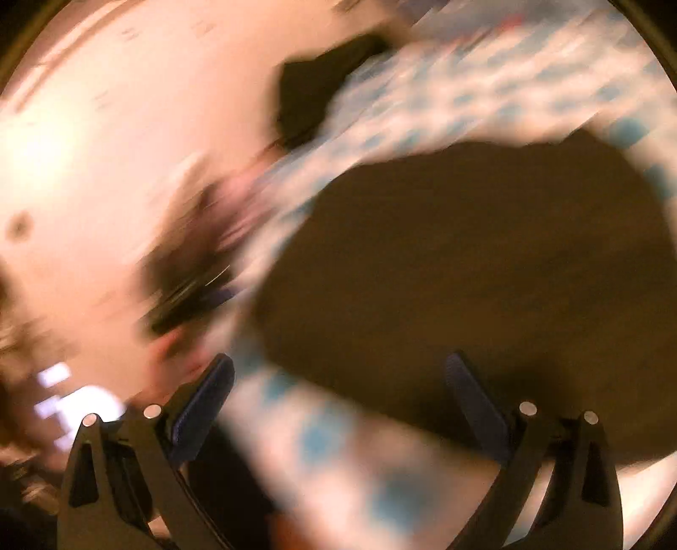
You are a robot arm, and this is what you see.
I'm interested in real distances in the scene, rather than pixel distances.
pixel (302, 180)–pixel (441, 132) distance ... 15 in
pixel (463, 388)-pixel (471, 126) closer to camera ... Pixel (463, 388)
depth margin pixel (441, 132) over pixel (164, 335) ... 5 in
